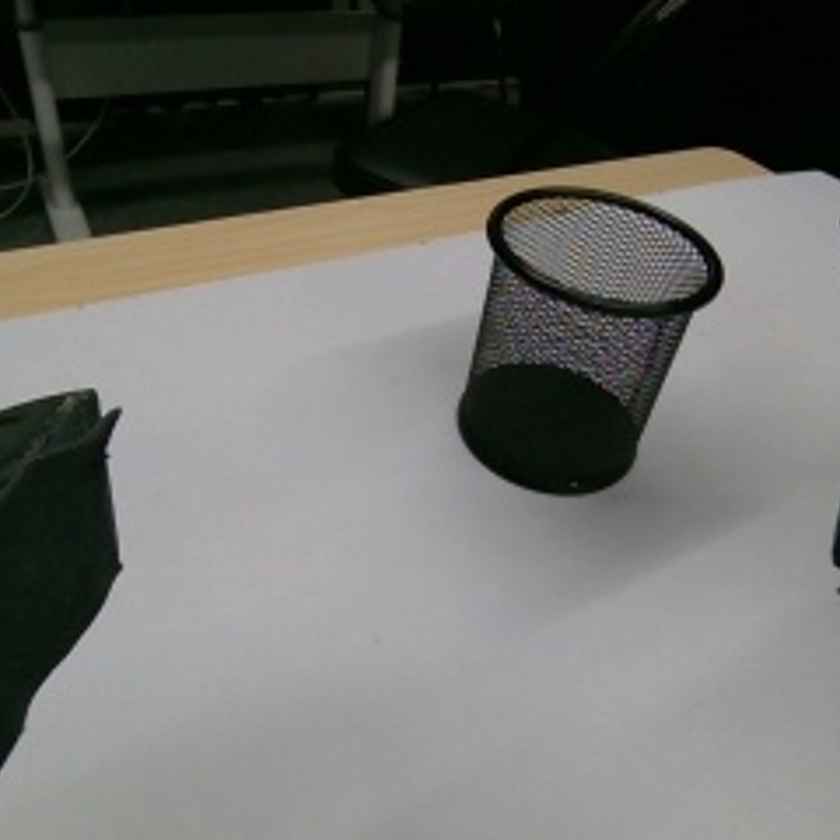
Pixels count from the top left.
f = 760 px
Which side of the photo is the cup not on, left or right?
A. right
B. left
B. left
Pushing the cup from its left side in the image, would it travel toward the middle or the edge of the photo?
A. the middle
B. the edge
B. the edge
